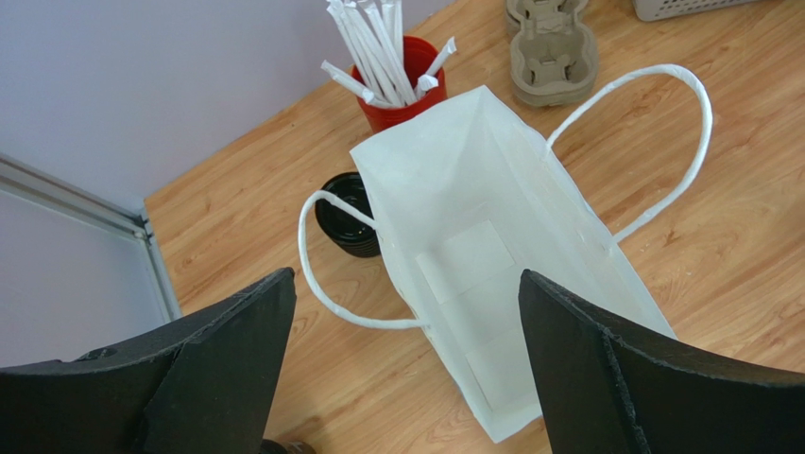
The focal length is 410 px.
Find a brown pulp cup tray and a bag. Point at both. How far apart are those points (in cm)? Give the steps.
Brown pulp cup tray: pixel (555, 52), depth ≈ 55.5 cm
Bag: pixel (485, 215), depth ≈ 51.9 cm
Offset across the image ≈ 24.7 cm
Depth offset = 55.5 - 51.9 = 3.6 cm
Distance = sqrt(offset across the image^2 + depth offset^2) = sqrt(24.7^2 + 3.6^2) = 25.0 cm
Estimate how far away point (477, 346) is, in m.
0.486
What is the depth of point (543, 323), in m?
0.121
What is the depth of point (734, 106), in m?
0.526
